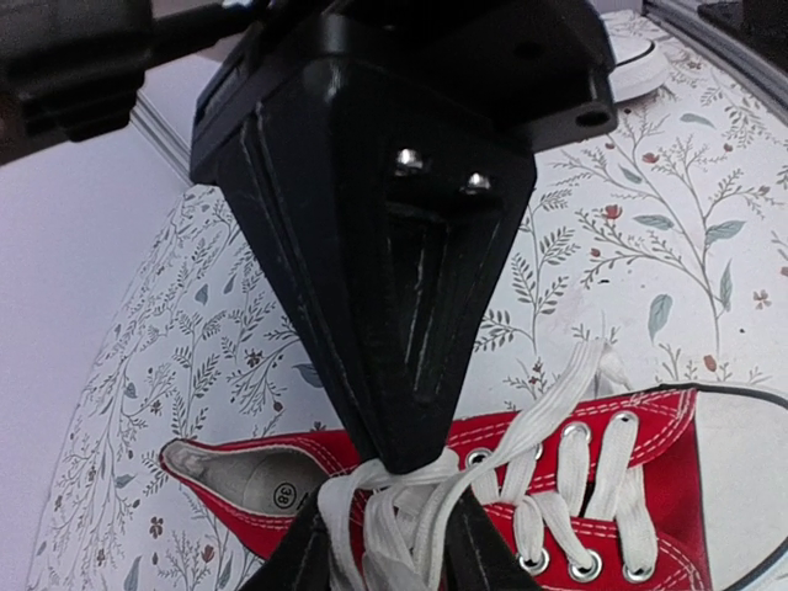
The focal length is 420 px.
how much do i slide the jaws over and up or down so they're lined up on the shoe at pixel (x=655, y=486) Shift 0.080 m to the right and 0.010 m down.
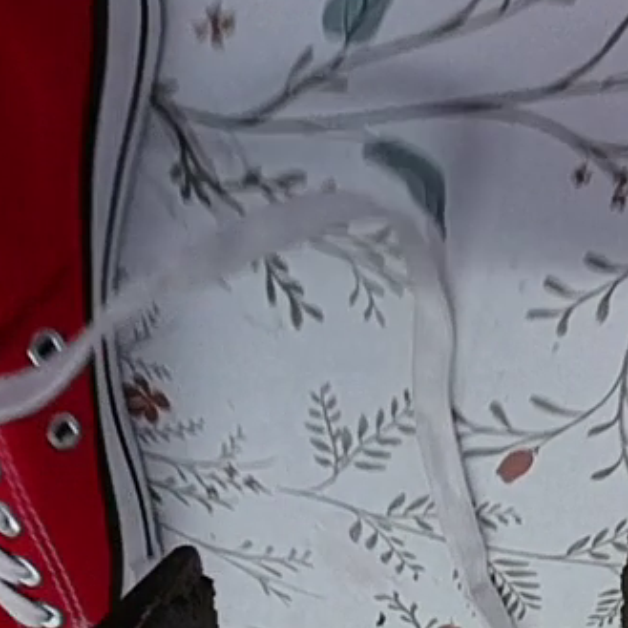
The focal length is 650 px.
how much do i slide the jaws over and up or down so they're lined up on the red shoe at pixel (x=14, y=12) Shift 0.079 m to the left and 0.083 m up.
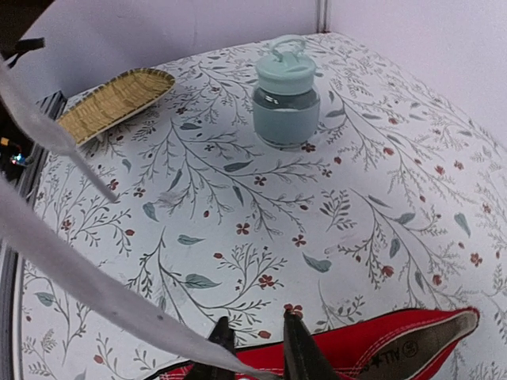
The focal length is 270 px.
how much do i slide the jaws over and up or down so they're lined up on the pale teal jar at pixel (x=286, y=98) Shift 0.033 m to the right and 0.056 m up.
